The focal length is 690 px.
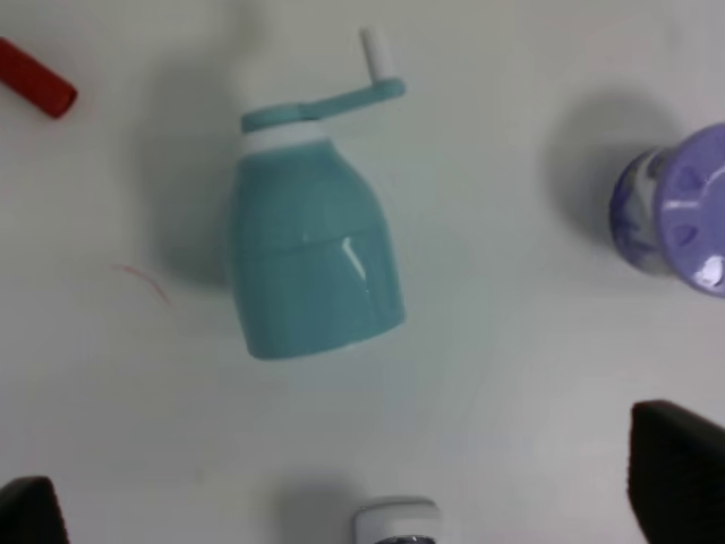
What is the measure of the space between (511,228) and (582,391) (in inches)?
3.17

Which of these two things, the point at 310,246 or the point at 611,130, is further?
the point at 611,130

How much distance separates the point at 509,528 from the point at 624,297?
116 millimetres

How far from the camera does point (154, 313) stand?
288 millimetres

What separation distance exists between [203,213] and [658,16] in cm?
21.9

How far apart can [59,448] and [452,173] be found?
201 millimetres

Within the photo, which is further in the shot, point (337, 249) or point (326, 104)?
point (326, 104)

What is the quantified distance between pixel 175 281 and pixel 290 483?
0.326ft

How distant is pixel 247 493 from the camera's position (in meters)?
0.29

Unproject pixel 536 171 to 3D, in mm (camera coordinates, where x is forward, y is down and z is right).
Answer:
(307, -43, 78)

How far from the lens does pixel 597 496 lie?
1.031ft

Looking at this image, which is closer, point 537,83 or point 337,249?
point 337,249

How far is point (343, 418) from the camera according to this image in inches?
11.79

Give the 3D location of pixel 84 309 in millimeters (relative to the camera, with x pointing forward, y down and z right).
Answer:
(285, 17, -114)

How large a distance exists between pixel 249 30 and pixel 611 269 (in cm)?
18.9

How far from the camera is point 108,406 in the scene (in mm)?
287

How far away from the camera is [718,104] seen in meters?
0.31

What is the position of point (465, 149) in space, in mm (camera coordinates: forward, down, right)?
(303, -52, 45)

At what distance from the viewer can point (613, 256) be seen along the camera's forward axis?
31.1 cm

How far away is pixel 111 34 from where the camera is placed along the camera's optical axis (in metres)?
0.28

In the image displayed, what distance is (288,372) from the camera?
29.6 centimetres
